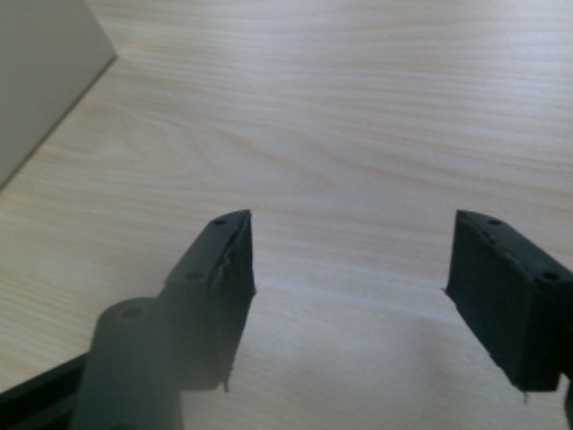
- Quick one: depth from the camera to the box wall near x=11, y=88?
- approximately 199 mm
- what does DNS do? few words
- translates domain names to IP addresses
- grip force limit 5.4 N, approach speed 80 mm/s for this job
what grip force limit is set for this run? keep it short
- 5.4 N
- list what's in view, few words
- two dark gripper fingers, light wood-grain surface, plain greyish panel
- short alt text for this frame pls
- Open black gripper over wood-grain surface
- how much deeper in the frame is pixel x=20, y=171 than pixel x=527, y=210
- approximately 61 mm
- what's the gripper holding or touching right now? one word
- nothing
